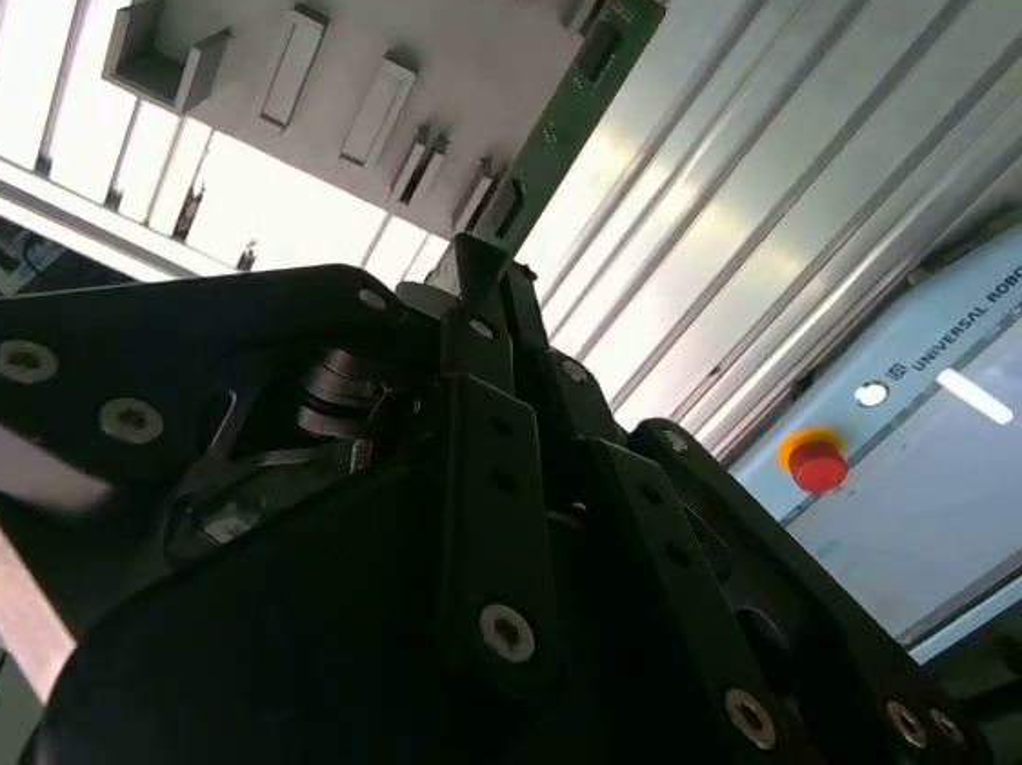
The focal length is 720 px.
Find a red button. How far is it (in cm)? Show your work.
Pixel: (817, 466)
Edge pixels: (818, 442), (818, 493)
Size in pixels = 493 - 442 = 51 px
True size ~ 2.9 cm
Distance = focal length * true size / size in pixels = 720 * 2.9 / 51 = 40.9 cm
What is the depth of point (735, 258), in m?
0.396
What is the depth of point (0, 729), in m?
1.333
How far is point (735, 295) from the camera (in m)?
0.407
